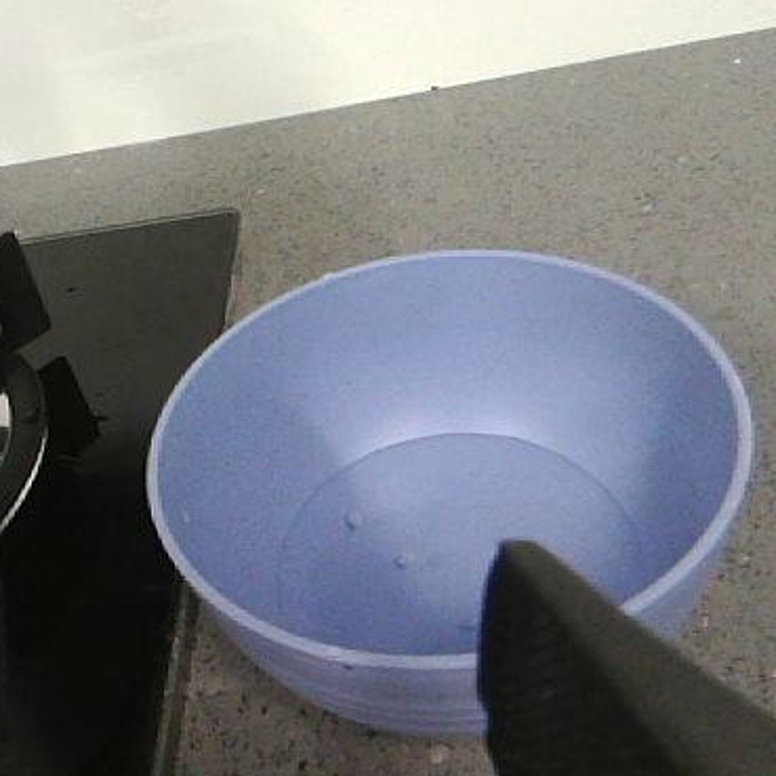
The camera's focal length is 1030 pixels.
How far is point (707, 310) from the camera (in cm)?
37.5
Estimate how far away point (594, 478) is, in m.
0.305
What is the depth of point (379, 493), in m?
0.328
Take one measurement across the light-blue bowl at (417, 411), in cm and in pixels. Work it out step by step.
True size ≈ 13.9 cm
Opposite edges: (209, 604), (713, 341)
Apparent size = √((713 − 209)² + (604 − 341)²) = 568 px
